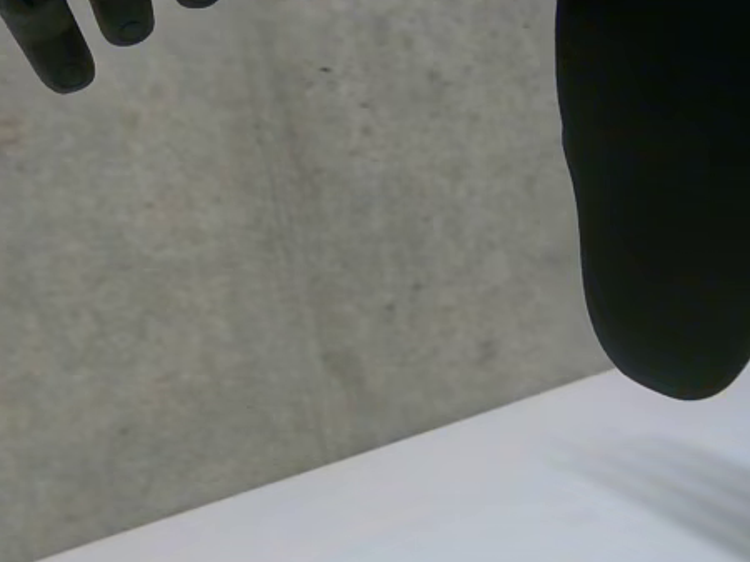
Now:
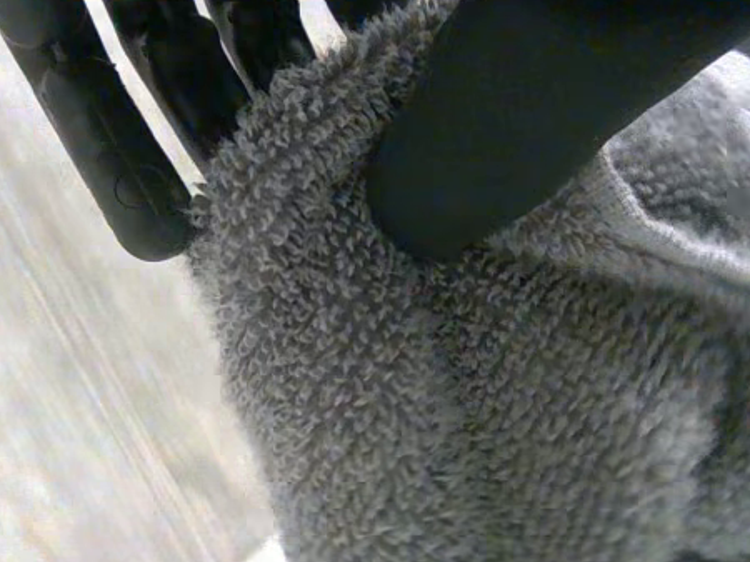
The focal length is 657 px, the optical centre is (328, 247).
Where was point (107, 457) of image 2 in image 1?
[278, 325]
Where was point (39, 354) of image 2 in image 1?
[251, 225]
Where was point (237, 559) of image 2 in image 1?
[351, 444]
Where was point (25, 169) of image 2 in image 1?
[284, 69]
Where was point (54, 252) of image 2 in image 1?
[286, 145]
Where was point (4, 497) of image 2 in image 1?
[196, 326]
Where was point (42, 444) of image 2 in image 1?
[234, 296]
